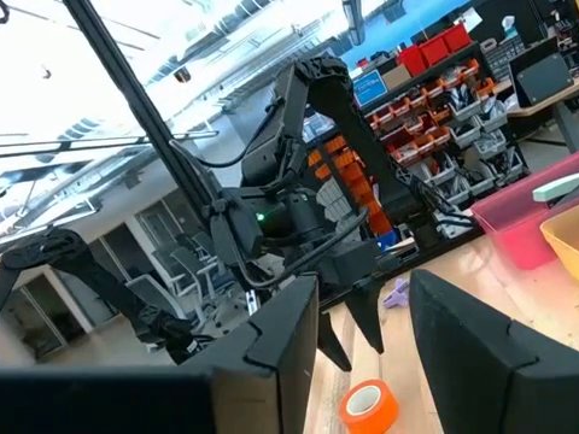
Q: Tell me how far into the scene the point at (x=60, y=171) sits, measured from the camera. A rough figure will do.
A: Approx. 5.0m.
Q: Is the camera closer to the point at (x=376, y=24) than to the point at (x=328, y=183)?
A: No.
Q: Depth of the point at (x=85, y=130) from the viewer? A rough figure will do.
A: Approx. 4.6m.
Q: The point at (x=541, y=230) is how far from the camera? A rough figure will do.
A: Approx. 0.5m.
